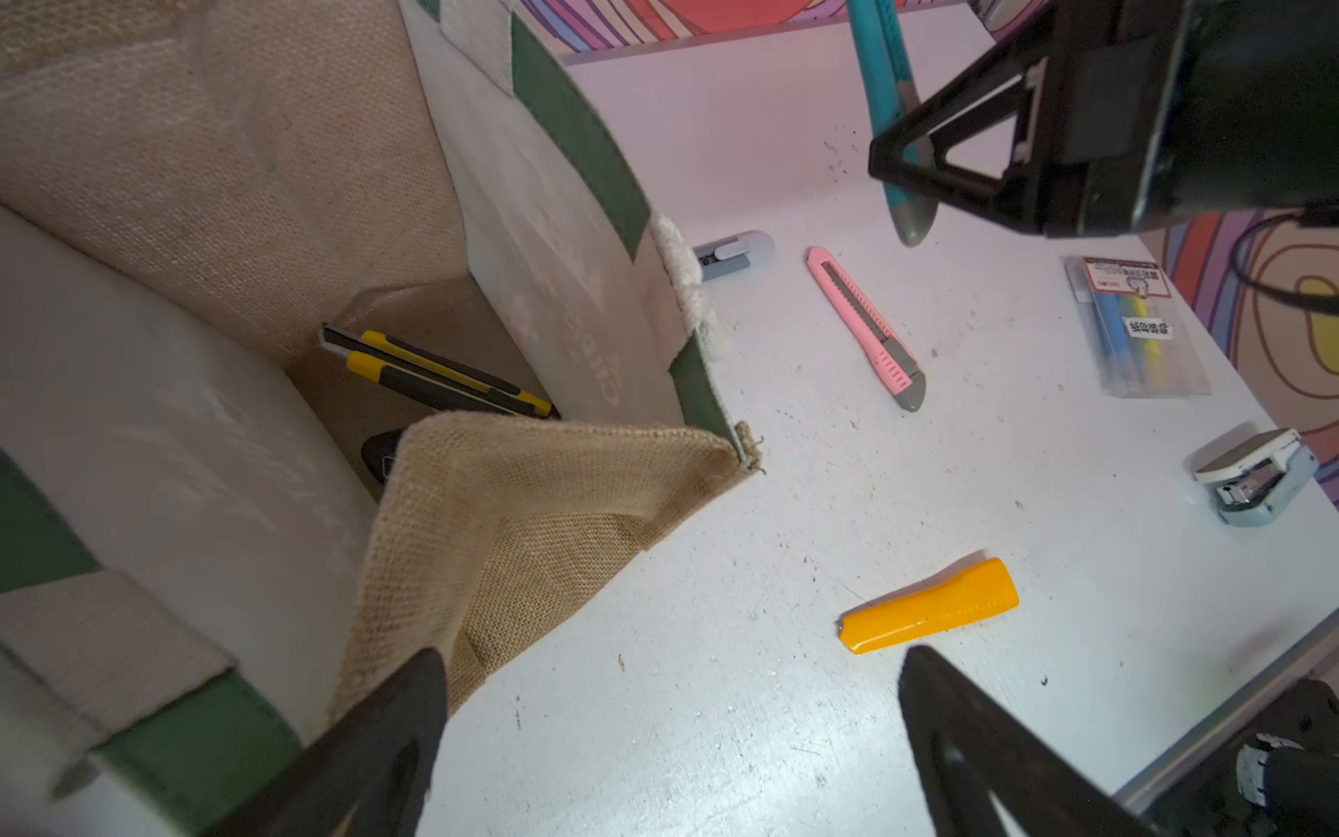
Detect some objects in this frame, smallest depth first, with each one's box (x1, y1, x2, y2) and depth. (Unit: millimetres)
yellow black utility knife: [320, 324, 557, 418]; 294 mm
pink utility knife: [806, 248, 926, 412]; 390 mm

